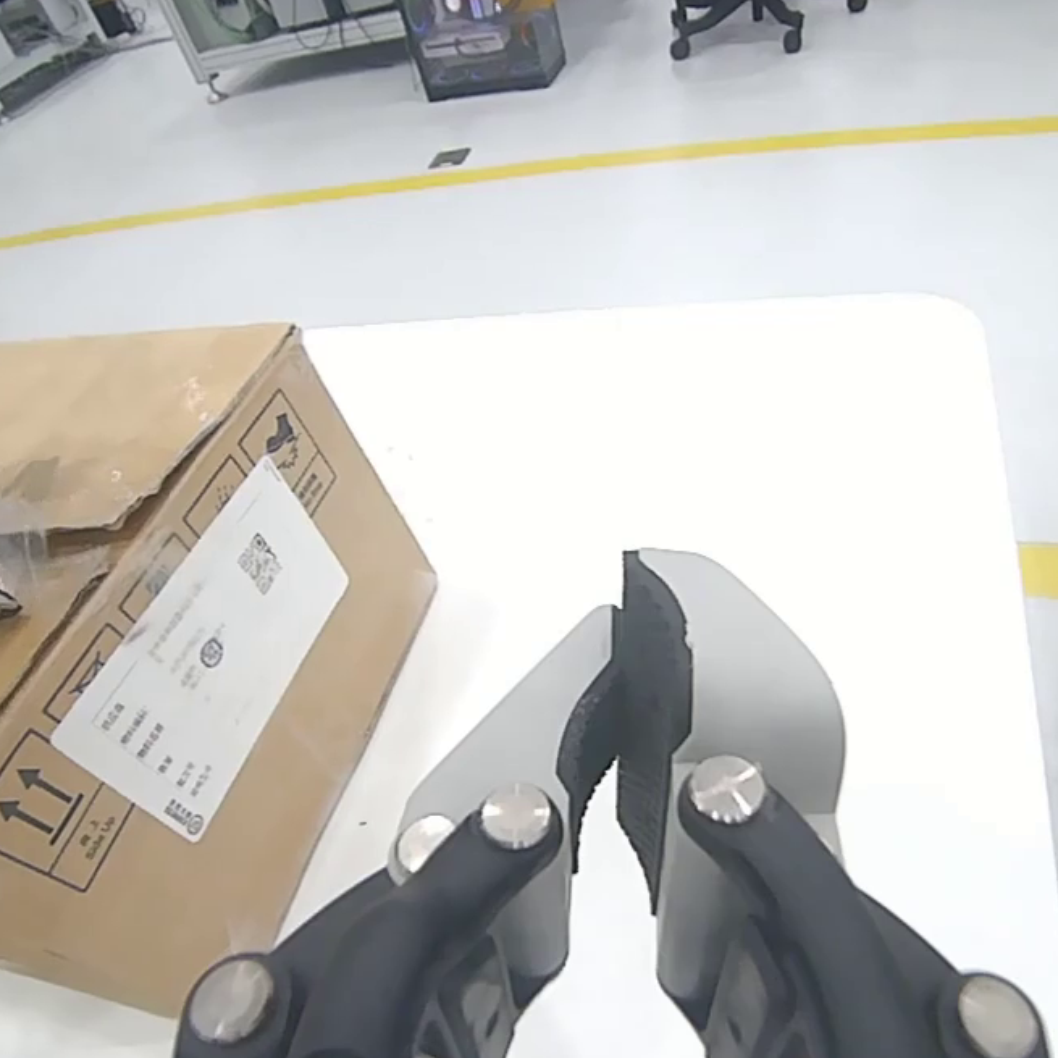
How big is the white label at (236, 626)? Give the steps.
Real size ≈ 12.6 cm
Edges: (121, 792), (311, 520)
Size in the image = √((311 − 121)² + (792 − 520)²) = 332 px
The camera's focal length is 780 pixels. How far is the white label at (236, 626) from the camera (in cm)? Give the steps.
Distance = focal length × real size / size in the image = 780 × 12.6 / 332 = 29.6 cm
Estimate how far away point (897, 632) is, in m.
0.37
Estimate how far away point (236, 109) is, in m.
3.04
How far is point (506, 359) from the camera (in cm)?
56.3
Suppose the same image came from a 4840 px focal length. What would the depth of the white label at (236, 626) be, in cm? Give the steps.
Distance = focal length × real size / size in the image = 4840 × 12.6 / 332 = 183.7 cm
